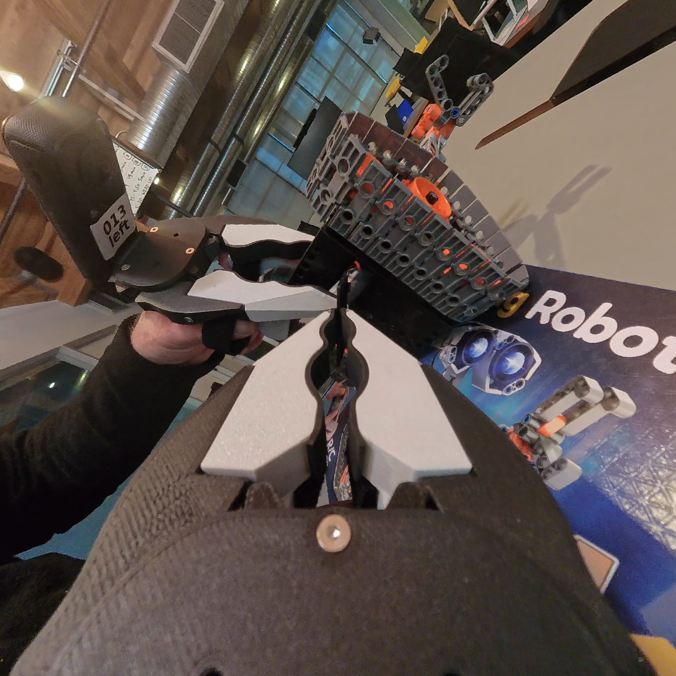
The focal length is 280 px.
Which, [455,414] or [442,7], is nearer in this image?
[455,414]

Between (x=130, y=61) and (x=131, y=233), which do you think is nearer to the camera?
(x=131, y=233)

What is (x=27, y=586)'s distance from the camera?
0.693ft

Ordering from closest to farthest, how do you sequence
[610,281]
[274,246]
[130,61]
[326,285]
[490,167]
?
[610,281] → [326,285] → [274,246] → [490,167] → [130,61]

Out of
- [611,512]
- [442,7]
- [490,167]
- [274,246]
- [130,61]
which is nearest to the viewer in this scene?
[611,512]

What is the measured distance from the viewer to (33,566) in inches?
9.09

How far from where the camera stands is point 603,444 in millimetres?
100

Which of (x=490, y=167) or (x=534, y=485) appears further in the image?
(x=490, y=167)

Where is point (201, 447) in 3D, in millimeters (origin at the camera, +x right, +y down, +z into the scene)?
(-33, 26, 68)

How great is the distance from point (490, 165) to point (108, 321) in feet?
14.39

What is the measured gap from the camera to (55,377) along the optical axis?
9.186 feet

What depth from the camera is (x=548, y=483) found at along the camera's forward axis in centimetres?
10.8

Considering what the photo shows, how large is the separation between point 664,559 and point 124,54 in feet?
15.71

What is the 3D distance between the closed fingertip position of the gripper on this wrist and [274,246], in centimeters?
9.2

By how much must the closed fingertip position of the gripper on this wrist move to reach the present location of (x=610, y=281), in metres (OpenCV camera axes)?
(0.121, -0.010, -0.026)

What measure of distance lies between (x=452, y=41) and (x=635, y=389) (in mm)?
1639

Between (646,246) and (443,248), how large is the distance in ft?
0.45

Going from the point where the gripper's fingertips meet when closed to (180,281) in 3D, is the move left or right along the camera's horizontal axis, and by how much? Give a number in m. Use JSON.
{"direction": "left", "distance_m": 0.105}

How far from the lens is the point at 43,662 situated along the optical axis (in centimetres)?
3.9

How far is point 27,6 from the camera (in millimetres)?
2043

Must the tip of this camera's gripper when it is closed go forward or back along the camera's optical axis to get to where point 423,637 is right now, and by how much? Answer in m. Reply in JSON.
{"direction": "back", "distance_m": 0.114}

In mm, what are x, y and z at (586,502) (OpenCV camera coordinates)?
(84, 56, 96)

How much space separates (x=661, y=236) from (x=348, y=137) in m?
0.19

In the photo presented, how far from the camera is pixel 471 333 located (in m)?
0.18

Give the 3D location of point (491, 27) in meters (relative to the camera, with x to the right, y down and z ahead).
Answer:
(0.895, -1.808, 1.652)

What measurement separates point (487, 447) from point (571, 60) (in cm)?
51.2

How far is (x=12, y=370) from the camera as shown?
2.24 meters
